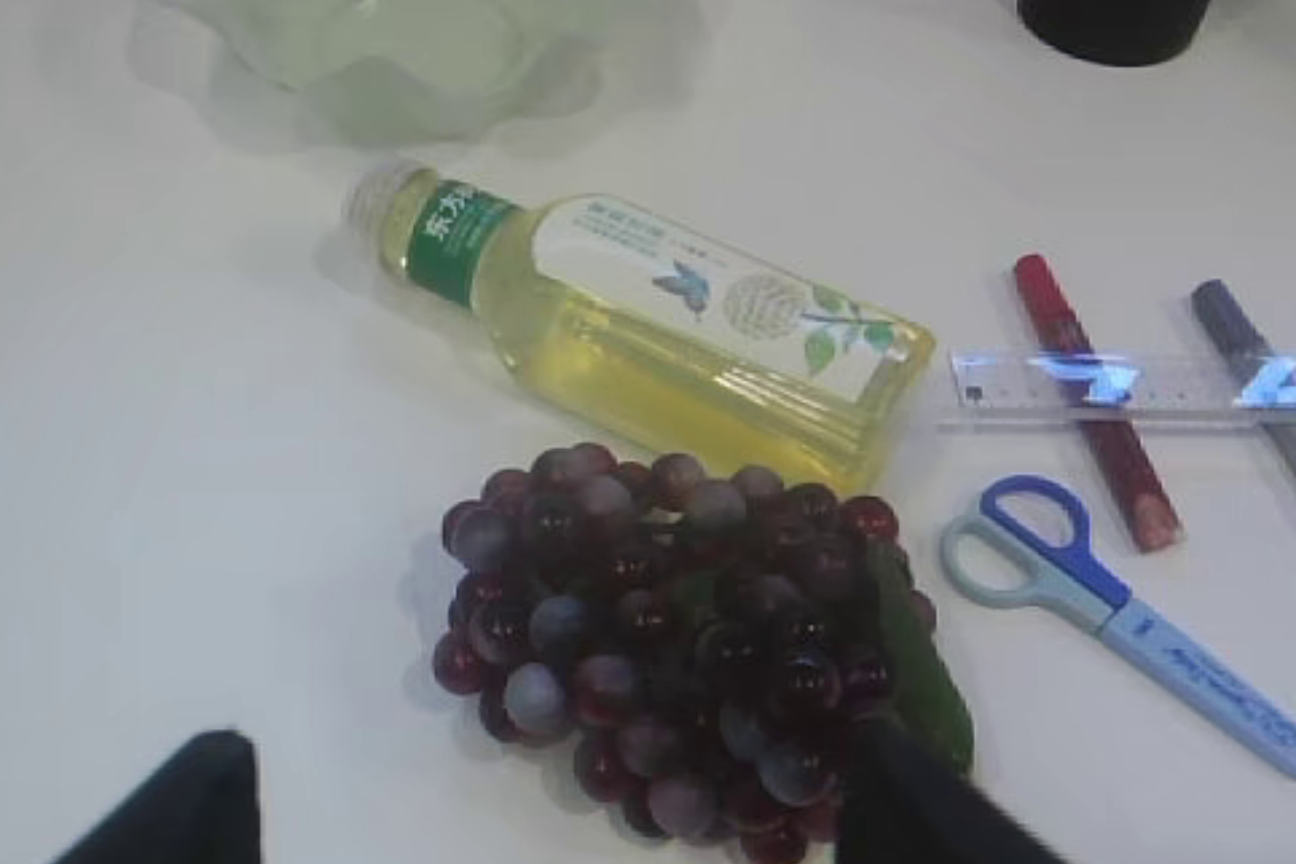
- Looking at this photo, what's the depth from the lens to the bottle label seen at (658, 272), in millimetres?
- Maybe 418mm.
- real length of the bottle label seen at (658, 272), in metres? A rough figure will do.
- Roughly 0.12m at its longest.
